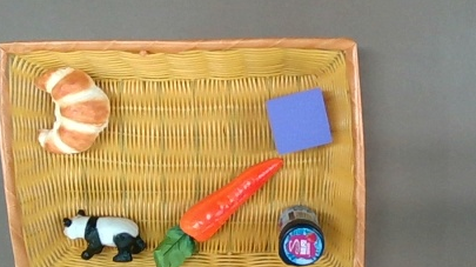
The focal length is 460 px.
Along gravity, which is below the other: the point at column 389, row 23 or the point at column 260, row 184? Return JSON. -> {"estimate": "point at column 389, row 23"}
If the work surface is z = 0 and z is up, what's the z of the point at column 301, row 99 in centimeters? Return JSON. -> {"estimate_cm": 6.7}
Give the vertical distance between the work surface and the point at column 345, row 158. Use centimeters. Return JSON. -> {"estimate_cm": 4.8}
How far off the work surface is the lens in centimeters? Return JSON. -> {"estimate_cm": 55.8}
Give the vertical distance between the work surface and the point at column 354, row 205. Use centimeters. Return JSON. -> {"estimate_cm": 6.4}
